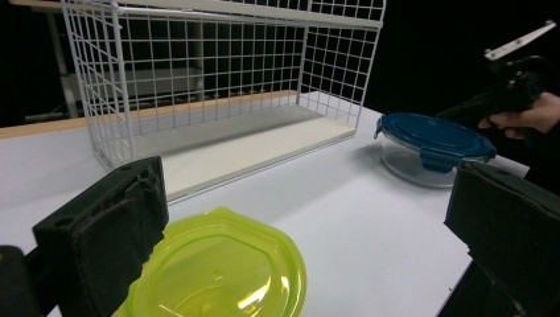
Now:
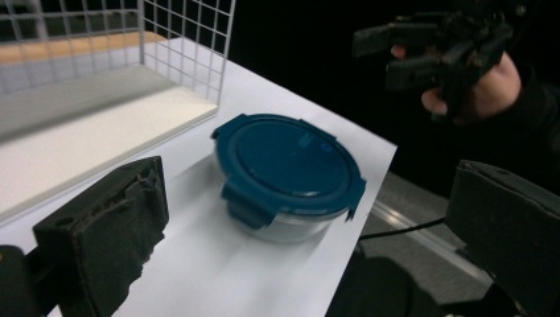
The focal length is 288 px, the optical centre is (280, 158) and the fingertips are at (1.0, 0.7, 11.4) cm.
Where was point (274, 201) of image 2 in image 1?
[427, 145]
